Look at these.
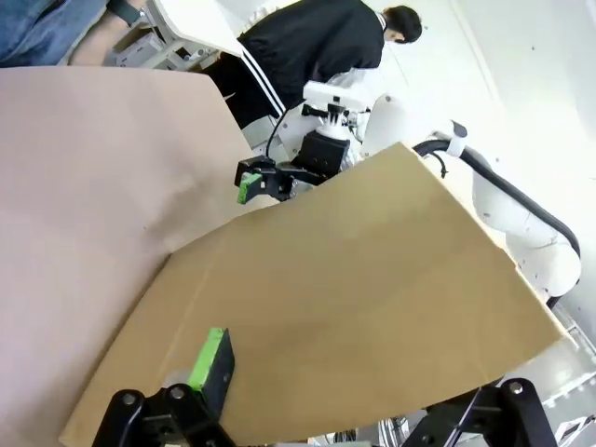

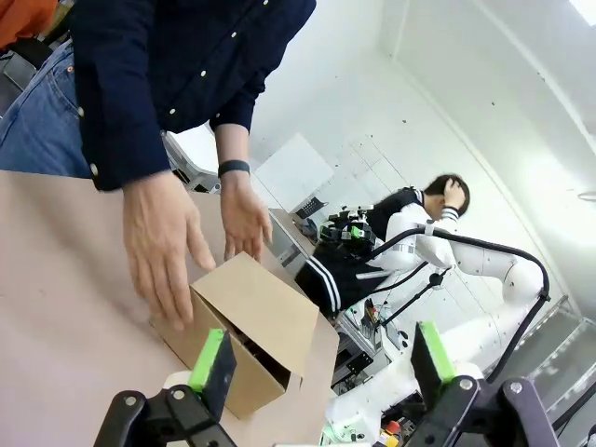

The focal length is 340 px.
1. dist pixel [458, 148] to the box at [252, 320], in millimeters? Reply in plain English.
3316 mm
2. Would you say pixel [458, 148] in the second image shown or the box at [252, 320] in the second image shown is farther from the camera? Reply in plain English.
Looks like pixel [458, 148] in the second image shown.
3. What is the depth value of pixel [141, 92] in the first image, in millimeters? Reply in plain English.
It's roughly 403 mm from the lens.
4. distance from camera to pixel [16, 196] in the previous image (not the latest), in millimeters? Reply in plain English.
Roughly 187 mm from the viewpoint.
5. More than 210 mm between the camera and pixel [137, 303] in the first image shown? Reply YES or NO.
YES
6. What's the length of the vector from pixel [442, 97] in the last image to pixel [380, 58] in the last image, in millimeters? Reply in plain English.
Best guess: 793 mm.
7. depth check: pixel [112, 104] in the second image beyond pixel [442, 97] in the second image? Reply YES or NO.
NO
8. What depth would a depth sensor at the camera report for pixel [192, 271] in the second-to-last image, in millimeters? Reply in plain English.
Estimated at 262 mm.
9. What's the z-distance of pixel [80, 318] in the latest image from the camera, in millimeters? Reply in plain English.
It's roughly 307 mm from the lens.
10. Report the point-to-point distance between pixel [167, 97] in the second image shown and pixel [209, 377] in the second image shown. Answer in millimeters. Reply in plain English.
Straight line: 586 mm.
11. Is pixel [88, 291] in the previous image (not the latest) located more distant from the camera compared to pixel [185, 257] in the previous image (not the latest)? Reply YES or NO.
NO
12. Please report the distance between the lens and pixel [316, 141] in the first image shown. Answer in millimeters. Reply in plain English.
Depth: 377 mm.
